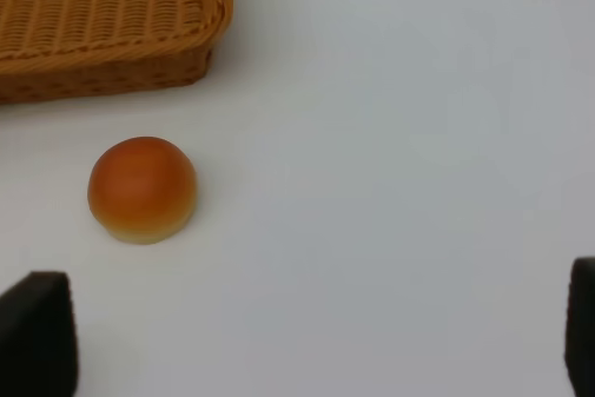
Please check if the peach-like fruit at pixel (144,189)'s width goes beyond 100 millimetres.
Answer:
No.
